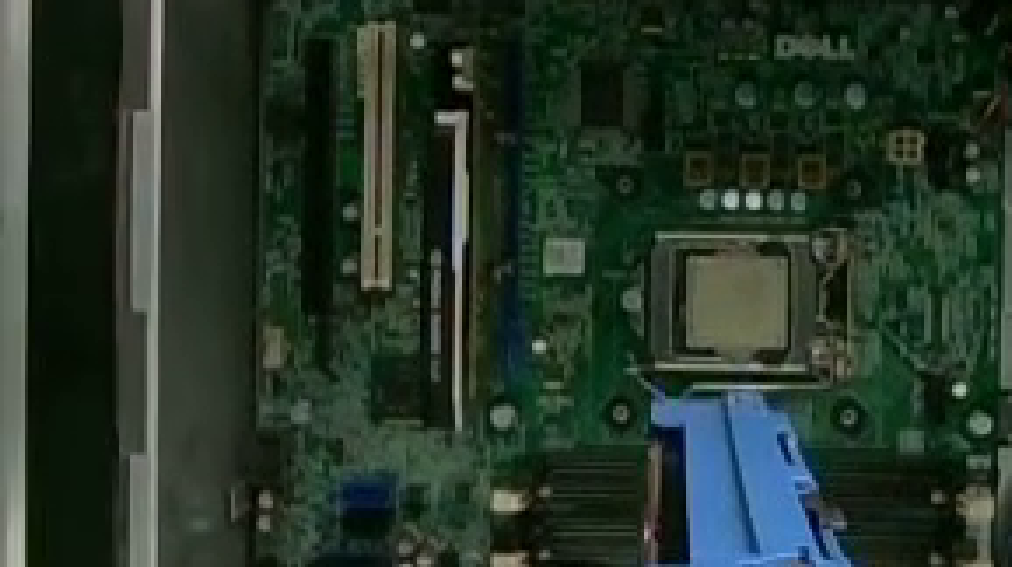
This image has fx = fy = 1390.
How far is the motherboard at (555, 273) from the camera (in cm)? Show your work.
Actual size ~ 24.1 cm
Opposite edges: (265, 269), (1001, 281)
Size in pixels = sqrt((1001 - 265)**2 + (281 - 269)**2) = 736 px
Distance = focal length * actual size / size in pixels = 1390 * 24.1 / 736 = 45.5 cm
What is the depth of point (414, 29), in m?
0.45
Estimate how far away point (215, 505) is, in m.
0.42
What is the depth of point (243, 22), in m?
0.44
